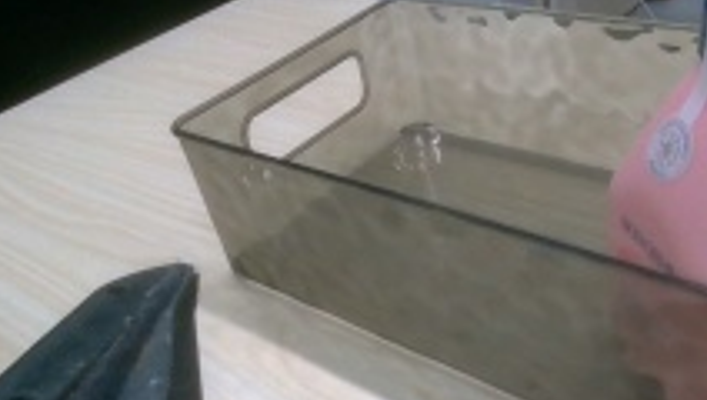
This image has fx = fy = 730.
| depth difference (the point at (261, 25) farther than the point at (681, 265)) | 44.7 cm |
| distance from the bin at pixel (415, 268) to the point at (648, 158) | 8.5 cm |
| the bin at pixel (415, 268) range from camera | 24.4 cm |
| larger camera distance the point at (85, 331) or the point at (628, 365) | the point at (628, 365) |
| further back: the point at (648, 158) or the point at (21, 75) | the point at (21, 75) |
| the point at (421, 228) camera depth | 22.8 cm |
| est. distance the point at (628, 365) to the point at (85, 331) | 16.4 cm |
